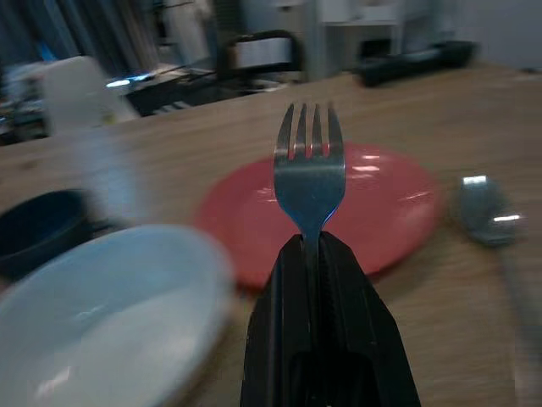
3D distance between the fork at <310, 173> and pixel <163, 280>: 0.17 m.
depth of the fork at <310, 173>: 0.12 m.
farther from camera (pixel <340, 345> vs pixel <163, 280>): Pixel <163, 280>.
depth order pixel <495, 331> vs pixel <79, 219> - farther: Pixel <79, 219>.
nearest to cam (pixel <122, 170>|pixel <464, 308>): Pixel <464, 308>.
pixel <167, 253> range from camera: 0.24 m.
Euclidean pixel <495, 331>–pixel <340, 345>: 0.18 m.
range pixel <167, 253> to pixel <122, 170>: 0.34 m.
